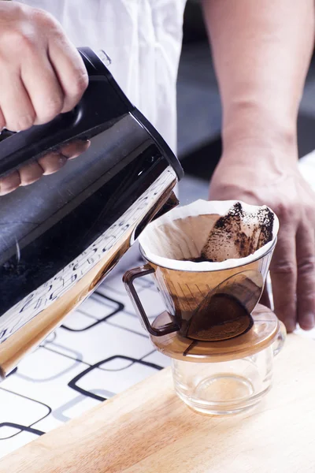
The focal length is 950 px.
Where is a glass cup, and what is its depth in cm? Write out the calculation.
Pixel: (227, 380)
Opposite edges: (178, 395), (272, 365)
Span in the image = √((272 - 178)² + (395 - 365)²) = 99 px
Physical span ≈ 8.1 cm
Distance = focal length × physical span / span in the image = 950 × 8.1 / 99 = 77.7 cm
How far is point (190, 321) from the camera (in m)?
0.755
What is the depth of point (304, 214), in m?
0.974
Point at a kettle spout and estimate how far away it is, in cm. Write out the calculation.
Pixel: (157, 213)
Opposite edges: (131, 240), (175, 195)
Span in the image = √((175 - 131)² + (240 - 195)²) = 63 px
Physical span ≈ 4.9 cm
Distance = focal length × physical span / span in the image = 950 × 4.9 / 63 = 73.9 cm
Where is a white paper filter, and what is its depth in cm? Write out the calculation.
Pixel: (209, 235)
Opposite edges: (140, 244), (277, 227)
Span in the image = √((277 - 140)² + (244 - 227)²) = 138 px
Physical span ≈ 11.5 cm
Distance = focal length × physical span / span in the image = 950 × 11.5 / 138 = 79.2 cm
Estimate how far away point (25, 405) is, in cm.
80.6
